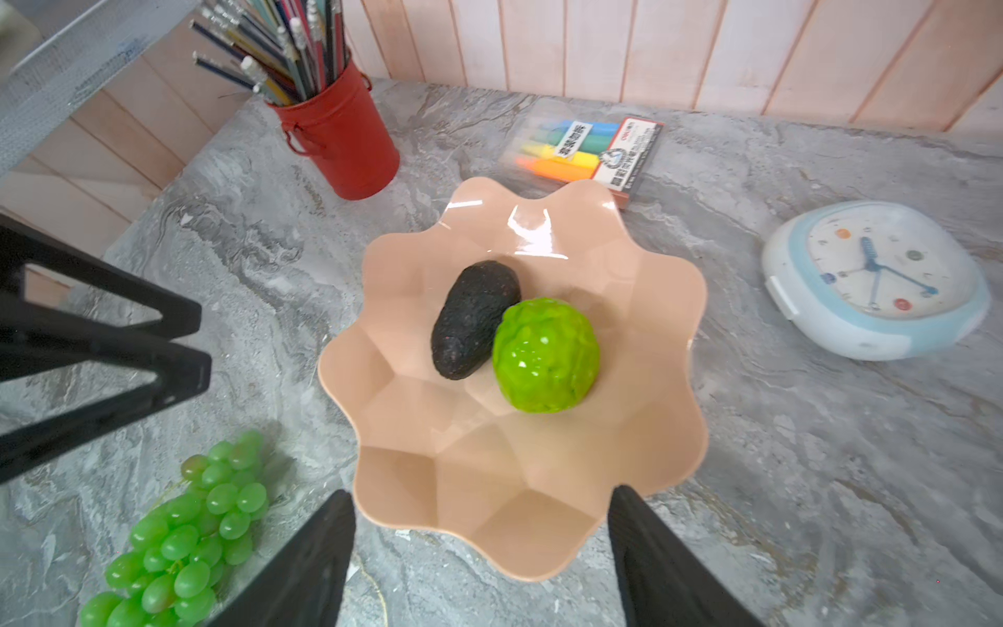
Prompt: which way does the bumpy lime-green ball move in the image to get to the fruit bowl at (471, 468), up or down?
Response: down

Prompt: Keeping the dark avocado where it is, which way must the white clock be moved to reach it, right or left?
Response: left

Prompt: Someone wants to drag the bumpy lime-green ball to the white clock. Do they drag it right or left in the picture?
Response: right

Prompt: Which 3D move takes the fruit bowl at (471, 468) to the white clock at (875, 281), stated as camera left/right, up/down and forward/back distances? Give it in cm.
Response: right: 25.3, up: 11.6 and back: 1.5

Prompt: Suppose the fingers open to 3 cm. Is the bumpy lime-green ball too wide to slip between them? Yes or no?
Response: yes

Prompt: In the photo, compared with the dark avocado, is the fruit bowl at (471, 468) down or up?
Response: down

